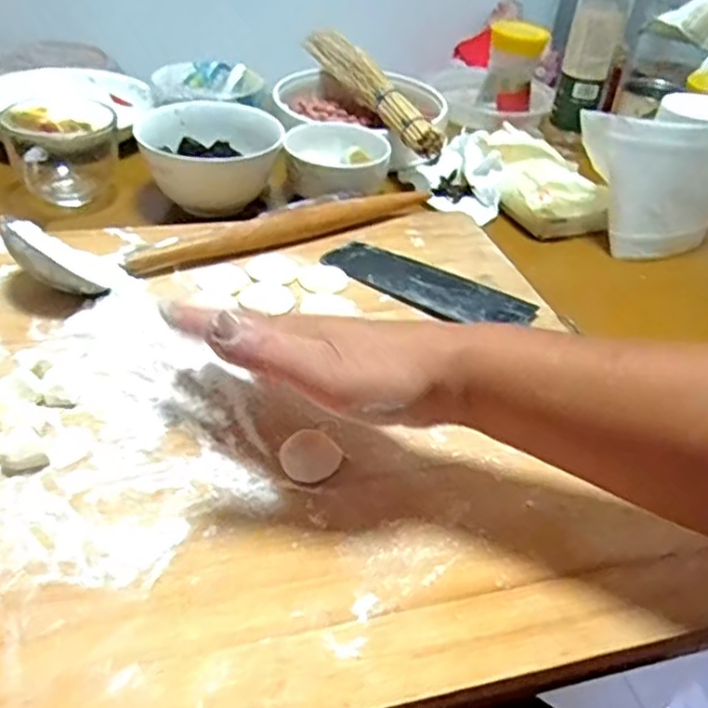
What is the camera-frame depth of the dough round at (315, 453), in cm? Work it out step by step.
Opposite edges: (278, 456), (343, 456)
True size across the line of sight ≈ 3.9 cm
Size in the image = 343 - 278 = 65 px
Focal length ≈ 710 px
Depth = focal length * true size / size in the image = 710 * 3.9 / 65 = 42.6 cm
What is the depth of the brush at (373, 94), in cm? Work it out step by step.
Opposite edges: (311, 32), (441, 152)
True size across the line of sight ≈ 21.1 cm
Size in the image = sqrt((441 - 311)^2 + (152 - 32)^2) = 177 px
Depth = focal length * true size / size in the image = 710 * 21.1 / 177 = 84.6 cm
